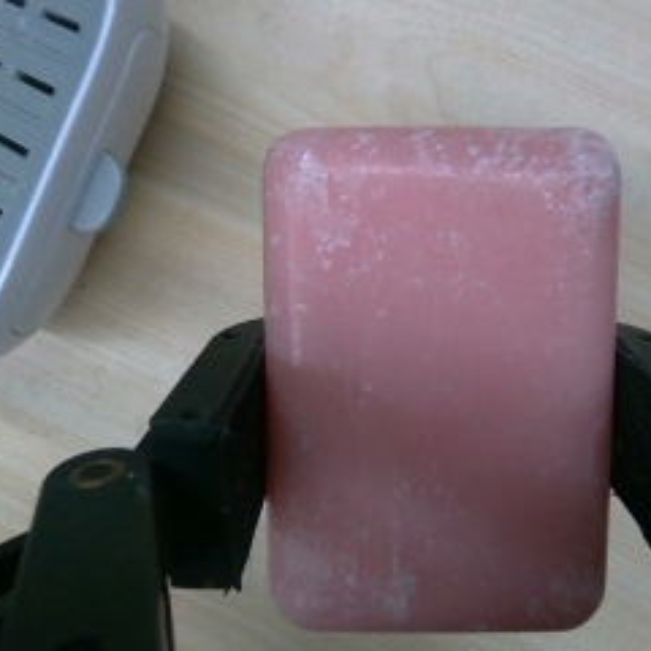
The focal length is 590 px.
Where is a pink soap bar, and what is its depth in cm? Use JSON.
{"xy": [443, 226], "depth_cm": 7.5}
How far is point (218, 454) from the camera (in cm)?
6.8
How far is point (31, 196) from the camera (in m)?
0.132
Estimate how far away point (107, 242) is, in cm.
18.4
